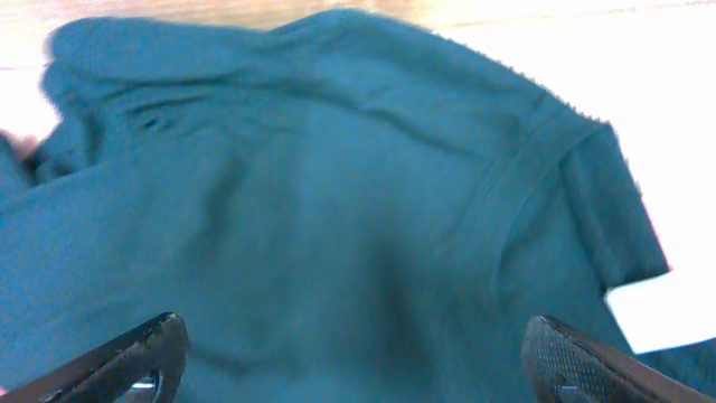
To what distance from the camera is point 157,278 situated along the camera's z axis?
0.241 metres

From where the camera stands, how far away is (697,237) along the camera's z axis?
17.9cm

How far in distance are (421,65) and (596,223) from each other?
0.442 feet

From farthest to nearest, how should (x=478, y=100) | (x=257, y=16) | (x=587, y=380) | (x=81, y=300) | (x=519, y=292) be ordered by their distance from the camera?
(x=257, y=16), (x=81, y=300), (x=478, y=100), (x=519, y=292), (x=587, y=380)

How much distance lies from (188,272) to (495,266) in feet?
0.633

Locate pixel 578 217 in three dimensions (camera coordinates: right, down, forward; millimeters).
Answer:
(120, 9, 193)

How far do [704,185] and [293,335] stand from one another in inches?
9.25

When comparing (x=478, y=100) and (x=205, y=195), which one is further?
(x=205, y=195)

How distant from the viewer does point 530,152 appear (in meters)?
0.205

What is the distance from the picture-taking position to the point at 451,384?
19.3cm

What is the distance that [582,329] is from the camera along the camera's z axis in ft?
0.607

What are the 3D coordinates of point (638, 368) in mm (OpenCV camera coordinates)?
(50, 30, 63)

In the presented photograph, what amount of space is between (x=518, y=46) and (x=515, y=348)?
0.173 m

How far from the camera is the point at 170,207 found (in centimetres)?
25.4

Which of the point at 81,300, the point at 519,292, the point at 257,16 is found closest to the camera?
the point at 519,292

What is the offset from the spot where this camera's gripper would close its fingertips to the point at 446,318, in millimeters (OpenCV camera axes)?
(51, 30, 105)

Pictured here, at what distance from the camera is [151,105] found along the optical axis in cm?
27.3

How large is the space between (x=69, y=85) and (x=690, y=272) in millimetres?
429

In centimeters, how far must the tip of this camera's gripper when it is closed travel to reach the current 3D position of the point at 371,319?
12.1

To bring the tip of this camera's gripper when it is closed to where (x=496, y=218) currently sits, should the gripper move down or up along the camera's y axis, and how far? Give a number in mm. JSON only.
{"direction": "up", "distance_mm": 24}

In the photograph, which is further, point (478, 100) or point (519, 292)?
point (478, 100)

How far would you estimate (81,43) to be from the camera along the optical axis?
27.9 centimetres

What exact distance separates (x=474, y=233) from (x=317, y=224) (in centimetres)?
9.6

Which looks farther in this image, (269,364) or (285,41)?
(285,41)

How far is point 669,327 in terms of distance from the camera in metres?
0.173

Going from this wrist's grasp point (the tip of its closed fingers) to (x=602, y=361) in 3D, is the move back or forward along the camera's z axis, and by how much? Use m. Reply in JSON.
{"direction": "back", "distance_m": 0.028}

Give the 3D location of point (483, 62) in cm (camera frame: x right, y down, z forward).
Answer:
(7.8, -8.3, 21.8)
